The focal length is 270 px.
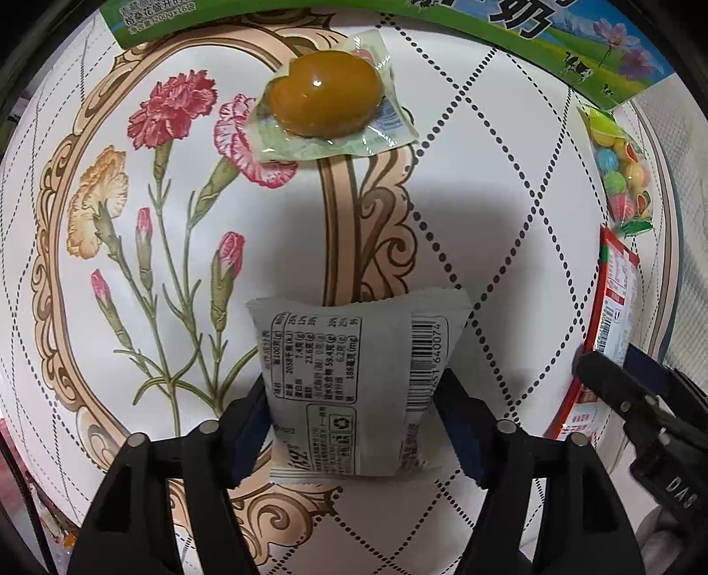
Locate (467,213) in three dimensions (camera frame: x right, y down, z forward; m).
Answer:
(0.050, -0.038, 0.109)

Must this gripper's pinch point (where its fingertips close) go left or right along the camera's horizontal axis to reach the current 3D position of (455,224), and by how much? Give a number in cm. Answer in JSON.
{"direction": "right", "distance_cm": 4.4}

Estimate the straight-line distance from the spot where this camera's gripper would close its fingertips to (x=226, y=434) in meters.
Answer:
0.07

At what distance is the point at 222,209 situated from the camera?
0.10m

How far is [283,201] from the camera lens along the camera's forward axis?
101mm

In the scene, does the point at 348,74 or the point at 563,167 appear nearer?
the point at 348,74

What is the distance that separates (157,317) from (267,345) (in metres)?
0.06

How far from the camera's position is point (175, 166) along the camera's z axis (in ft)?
0.30

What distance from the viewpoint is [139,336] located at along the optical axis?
0.318ft

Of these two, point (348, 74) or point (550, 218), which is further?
point (550, 218)

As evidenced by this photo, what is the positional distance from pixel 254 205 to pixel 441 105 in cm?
9.9

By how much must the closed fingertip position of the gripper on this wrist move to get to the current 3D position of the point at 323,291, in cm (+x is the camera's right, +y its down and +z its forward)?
(-1.2, -3.8, -2.4)

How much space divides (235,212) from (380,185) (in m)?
0.06

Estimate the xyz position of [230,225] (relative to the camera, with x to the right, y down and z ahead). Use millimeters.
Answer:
(-50, -30, 99)

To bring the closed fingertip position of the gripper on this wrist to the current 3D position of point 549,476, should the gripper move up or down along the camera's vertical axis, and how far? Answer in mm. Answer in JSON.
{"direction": "down", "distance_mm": 18}

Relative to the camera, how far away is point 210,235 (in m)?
0.10

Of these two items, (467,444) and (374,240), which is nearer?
(467,444)

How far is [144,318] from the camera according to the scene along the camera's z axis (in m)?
0.10

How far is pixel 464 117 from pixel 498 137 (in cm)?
2.1

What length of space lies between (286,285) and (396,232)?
4.9 centimetres

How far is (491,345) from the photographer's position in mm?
117

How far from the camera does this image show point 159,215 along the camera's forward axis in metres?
0.09

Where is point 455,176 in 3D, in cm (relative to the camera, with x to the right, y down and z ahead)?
(4.5, -5.5, 10.7)

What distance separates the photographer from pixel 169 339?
3.93 inches
